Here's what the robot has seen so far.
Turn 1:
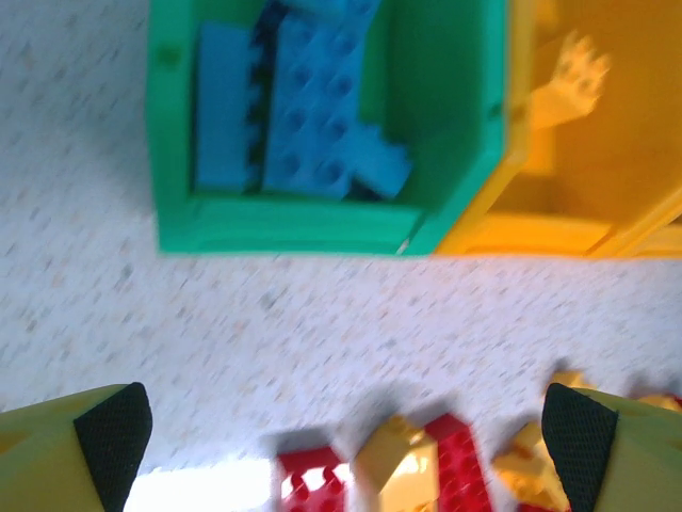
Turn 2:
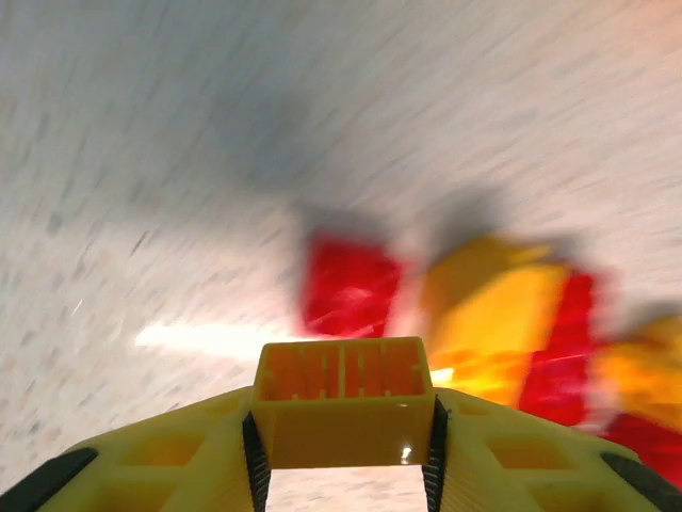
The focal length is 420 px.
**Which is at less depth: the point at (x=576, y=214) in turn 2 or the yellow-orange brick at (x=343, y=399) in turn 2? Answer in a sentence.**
The yellow-orange brick at (x=343, y=399) in turn 2 is nearer.

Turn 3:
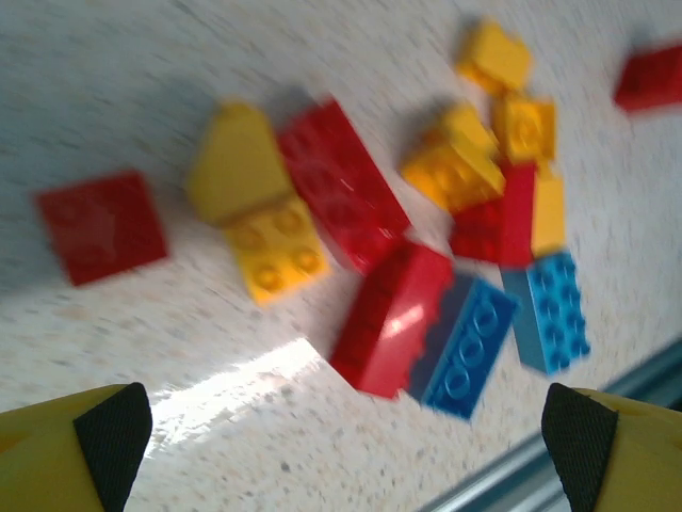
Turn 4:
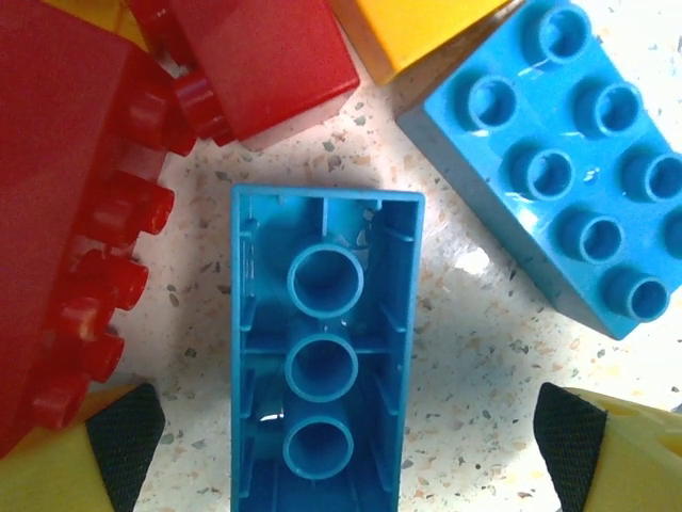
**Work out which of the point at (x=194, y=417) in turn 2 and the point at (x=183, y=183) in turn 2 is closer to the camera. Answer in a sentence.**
The point at (x=194, y=417) in turn 2 is nearer the lens.

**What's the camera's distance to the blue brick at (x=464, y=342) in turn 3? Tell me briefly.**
Somewhere near 7.5 inches.

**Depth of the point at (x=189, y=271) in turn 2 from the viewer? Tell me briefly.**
Looks like 5.4 inches.

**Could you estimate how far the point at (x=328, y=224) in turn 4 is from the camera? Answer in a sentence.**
It's roughly 3.5 inches from the lens.

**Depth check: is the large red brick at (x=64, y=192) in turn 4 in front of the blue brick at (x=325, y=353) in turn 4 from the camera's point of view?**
Yes.

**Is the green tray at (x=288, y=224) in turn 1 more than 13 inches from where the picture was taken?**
No.

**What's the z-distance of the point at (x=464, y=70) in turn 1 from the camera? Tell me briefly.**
About 6.4 inches.

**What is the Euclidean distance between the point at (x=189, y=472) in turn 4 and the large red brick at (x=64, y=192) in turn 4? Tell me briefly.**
About 2.9 inches, straight-line.

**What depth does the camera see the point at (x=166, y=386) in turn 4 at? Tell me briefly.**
Depth: 3.7 inches.

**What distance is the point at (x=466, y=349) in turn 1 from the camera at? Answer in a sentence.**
It's 9.7 inches away.

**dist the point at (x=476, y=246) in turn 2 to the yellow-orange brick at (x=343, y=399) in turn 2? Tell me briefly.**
Close to 3.5 inches.

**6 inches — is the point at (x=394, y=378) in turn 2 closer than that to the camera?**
Yes.

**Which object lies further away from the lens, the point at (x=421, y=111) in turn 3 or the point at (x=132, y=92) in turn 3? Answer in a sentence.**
The point at (x=421, y=111) in turn 3 sits farther back.

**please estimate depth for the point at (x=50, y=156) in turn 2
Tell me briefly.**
Somewhere near 4.8 inches.

